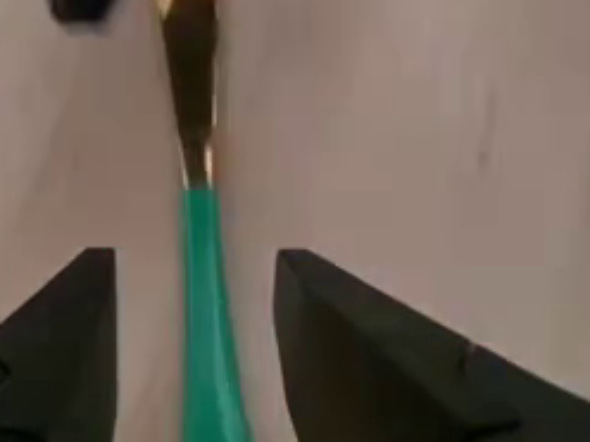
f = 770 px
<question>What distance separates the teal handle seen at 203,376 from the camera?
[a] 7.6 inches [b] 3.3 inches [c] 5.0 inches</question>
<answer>a</answer>
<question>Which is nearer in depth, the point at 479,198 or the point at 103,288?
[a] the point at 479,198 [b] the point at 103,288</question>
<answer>b</answer>
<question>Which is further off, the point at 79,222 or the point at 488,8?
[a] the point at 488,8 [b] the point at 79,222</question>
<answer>a</answer>
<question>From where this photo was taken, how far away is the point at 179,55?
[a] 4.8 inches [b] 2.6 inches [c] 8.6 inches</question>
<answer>c</answer>
